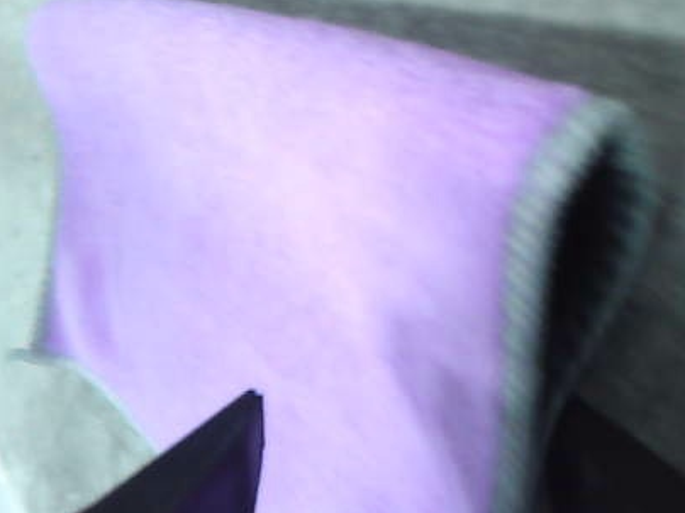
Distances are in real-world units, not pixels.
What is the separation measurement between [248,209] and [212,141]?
0.067ft

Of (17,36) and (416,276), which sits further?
(17,36)

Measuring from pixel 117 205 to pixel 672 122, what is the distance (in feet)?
0.559

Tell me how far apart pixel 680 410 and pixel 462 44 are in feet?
0.246

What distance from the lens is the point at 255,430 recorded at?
11.7cm

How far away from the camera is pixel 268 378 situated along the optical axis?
0.563 ft

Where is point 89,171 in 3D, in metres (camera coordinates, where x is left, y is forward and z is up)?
(0.079, 0.247, 0.027)

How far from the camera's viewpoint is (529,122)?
0.098m

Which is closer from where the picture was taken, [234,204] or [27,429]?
[234,204]

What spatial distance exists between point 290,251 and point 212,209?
0.035 m

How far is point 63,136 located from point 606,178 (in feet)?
0.669

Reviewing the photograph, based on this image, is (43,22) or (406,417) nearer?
(406,417)

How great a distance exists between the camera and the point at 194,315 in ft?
0.656

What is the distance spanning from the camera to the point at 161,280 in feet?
0.702

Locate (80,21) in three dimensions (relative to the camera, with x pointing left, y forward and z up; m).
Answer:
(0.077, 0.231, 0.069)

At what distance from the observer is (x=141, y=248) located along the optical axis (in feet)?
0.732

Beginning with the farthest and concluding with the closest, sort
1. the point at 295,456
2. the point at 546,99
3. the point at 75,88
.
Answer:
the point at 75,88
the point at 295,456
the point at 546,99

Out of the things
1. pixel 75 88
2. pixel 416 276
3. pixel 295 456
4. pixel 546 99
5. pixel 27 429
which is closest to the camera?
pixel 546 99

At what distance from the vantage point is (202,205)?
0.619ft

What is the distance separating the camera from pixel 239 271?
17.8 centimetres

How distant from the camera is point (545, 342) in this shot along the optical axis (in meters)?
0.115

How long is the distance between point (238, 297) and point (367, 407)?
0.051 meters

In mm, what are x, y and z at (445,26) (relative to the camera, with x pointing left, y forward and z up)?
(-20, 144, 44)
